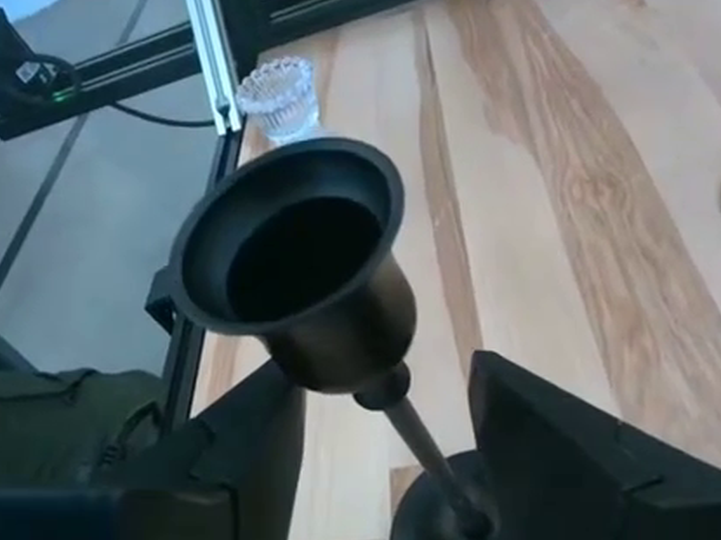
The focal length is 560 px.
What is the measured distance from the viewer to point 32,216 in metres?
2.16

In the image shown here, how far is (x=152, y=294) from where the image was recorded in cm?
32.9

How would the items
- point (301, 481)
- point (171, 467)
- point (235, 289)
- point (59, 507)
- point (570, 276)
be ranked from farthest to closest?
point (570, 276) > point (301, 481) > point (235, 289) > point (171, 467) > point (59, 507)

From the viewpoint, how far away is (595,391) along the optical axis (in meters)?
0.22

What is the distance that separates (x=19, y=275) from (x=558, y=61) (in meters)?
2.06

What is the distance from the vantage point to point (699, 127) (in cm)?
28.2

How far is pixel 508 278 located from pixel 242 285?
0.648 feet

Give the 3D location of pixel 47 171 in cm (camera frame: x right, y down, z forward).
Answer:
(-133.0, -42.1, 234.5)

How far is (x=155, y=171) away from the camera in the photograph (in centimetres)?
206.8

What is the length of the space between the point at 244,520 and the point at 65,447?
60.2 centimetres

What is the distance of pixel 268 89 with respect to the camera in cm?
26.2

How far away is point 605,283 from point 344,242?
18.8 cm

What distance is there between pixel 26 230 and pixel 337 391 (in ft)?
7.89

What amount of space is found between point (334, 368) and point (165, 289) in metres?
0.27

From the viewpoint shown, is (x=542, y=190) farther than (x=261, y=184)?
Yes

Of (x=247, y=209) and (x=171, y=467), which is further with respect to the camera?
(x=247, y=209)

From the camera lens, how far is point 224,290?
0.08 metres

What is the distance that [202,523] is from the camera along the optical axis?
4.9 cm

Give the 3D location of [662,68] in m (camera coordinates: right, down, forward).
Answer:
(0.164, -0.110, 0.316)

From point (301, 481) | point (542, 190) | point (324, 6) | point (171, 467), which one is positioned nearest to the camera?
point (171, 467)

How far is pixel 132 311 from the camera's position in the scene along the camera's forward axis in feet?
5.31

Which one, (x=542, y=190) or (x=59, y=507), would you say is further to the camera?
(x=542, y=190)

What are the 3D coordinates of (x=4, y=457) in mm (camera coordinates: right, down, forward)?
(-362, 191, 554)
